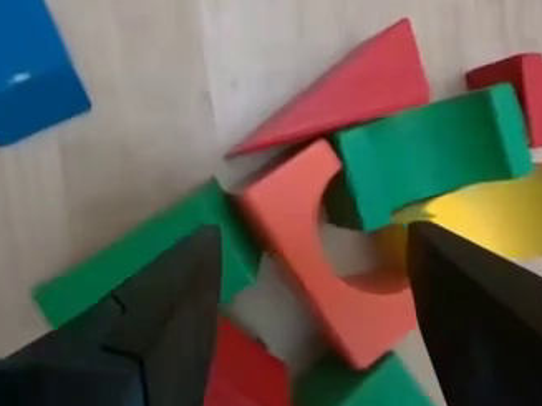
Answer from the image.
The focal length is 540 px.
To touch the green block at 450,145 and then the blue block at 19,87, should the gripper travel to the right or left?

left

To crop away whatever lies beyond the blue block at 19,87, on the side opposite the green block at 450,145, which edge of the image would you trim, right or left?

left

